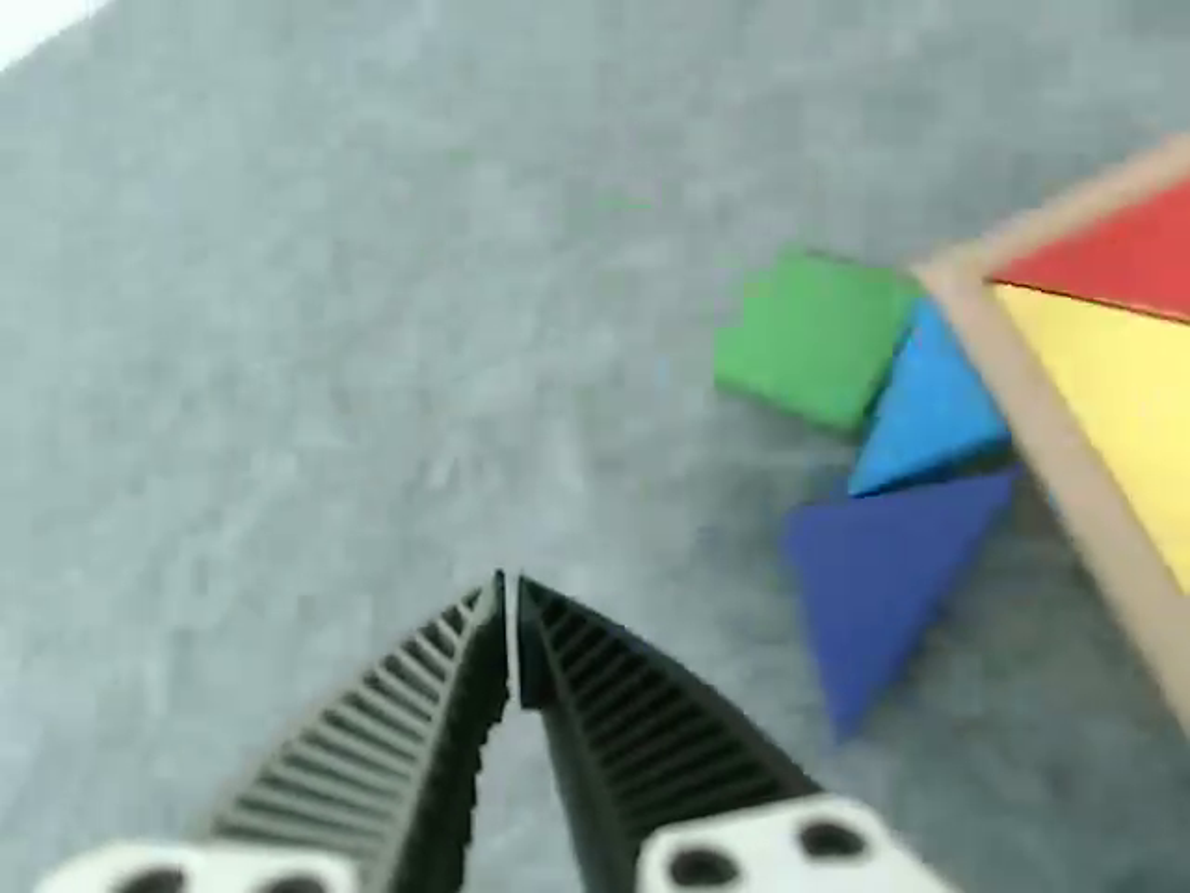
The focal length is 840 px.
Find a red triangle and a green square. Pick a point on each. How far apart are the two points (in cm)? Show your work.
Red triangle: at (1125, 261), depth ≈ 16.9 cm
Green square: at (811, 345), depth ≈ 18.5 cm
Difference across the image ≈ 6.0 cm
Depth difference = 18.5 - 16.9 = 1.6 cm
Distance = √(difference across the image² + depth difference²) = √(6.0² + 1.6²) = 6.2 cm
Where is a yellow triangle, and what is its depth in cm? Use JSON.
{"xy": [1118, 363], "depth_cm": 16.6}
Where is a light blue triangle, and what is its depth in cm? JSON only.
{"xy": [936, 410], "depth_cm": 17.4}
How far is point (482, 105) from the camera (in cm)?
24.6
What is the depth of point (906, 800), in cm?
16.9
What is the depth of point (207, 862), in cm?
7.0
